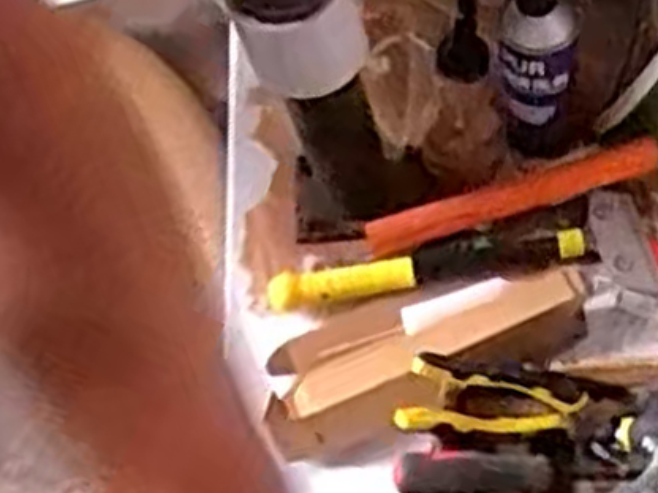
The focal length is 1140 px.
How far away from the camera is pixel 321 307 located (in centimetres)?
96.0

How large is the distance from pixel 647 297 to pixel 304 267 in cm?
28.6

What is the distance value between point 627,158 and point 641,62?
0.271ft

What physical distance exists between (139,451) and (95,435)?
14 millimetres

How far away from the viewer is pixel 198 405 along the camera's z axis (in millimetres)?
343

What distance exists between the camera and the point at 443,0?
1092 millimetres

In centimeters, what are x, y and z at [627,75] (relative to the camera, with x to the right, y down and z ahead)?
(25.1, -14.6, 93.8)

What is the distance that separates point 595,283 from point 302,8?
0.351m

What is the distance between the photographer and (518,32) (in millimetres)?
863

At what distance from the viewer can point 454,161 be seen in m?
0.976

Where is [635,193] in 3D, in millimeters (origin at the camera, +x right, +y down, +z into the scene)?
(264, -45, 962)

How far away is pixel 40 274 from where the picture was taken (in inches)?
14.80

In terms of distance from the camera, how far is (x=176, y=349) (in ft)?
1.149

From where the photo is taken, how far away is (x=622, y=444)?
83.5 centimetres

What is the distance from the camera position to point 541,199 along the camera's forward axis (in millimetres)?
952

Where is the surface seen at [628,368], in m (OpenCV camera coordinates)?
(0.222, 0.093, 0.831)

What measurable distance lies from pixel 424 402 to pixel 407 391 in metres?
0.018
